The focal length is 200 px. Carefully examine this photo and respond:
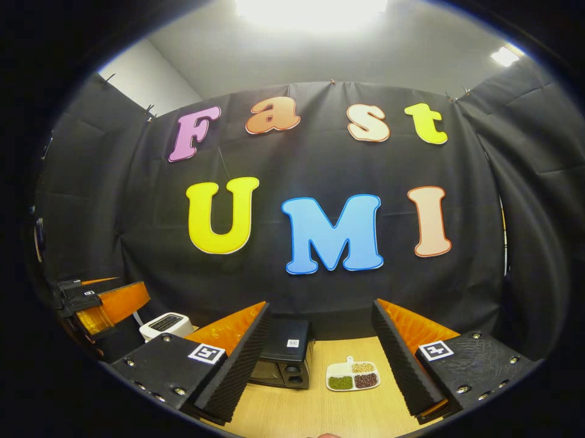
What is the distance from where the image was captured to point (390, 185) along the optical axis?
62.0cm

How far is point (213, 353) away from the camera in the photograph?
64 millimetres

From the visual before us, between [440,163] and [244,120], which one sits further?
[244,120]

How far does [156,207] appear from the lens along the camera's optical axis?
2.357 feet

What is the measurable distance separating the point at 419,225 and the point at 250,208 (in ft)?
1.999

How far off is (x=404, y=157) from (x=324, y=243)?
47.9cm

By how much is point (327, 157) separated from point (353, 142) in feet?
0.413

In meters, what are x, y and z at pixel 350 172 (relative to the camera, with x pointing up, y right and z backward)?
(0.188, 0.199, -0.646)

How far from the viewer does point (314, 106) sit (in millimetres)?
700

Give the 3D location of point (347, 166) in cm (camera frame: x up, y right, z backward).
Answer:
(21.4, 18.9, -65.0)

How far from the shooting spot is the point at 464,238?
53.9 cm

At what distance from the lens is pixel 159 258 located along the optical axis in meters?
0.691

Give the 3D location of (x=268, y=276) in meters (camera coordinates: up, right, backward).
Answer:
(-0.227, -0.088, -0.653)

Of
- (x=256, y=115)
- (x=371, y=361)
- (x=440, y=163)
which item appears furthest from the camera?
(x=256, y=115)

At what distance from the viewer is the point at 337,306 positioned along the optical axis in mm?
611

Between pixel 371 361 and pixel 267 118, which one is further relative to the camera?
pixel 267 118

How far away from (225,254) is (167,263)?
29.9cm

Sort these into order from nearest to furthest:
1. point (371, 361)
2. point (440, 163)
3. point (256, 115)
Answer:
point (371, 361) → point (440, 163) → point (256, 115)

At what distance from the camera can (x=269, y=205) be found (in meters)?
0.672

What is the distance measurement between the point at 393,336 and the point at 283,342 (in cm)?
44.3

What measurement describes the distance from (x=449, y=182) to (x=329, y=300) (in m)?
0.698

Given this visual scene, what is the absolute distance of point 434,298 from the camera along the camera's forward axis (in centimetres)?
54.5
